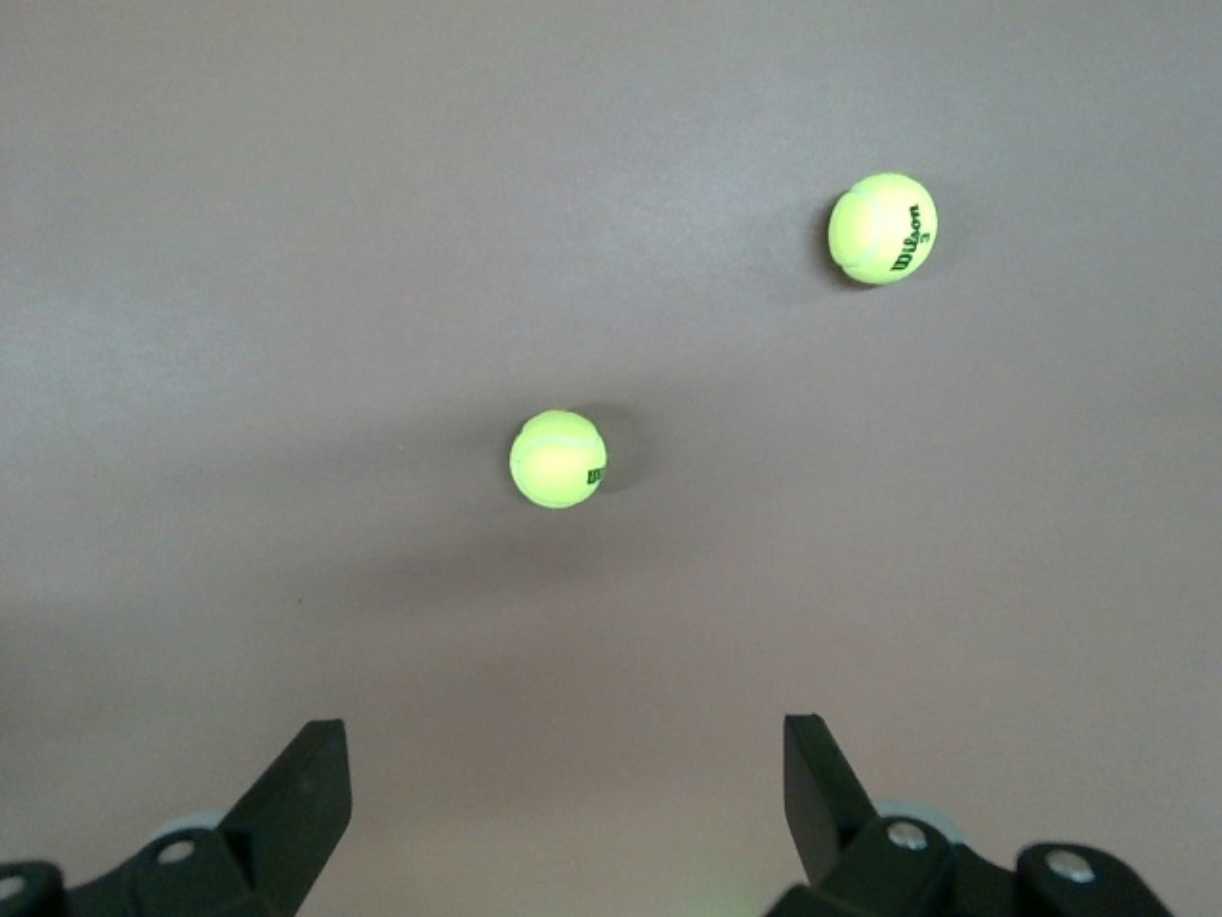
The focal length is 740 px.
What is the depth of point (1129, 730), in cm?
59.4
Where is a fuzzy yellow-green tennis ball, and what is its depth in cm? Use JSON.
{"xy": [884, 220], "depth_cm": 46.5}
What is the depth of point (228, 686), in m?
0.599
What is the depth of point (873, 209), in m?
0.467
